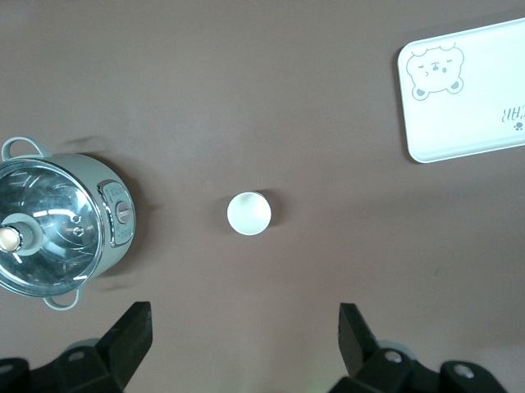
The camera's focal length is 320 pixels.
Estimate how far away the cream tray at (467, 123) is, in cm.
58.2
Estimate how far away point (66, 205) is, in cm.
58.4
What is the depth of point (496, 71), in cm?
57.5
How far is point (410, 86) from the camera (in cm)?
58.6
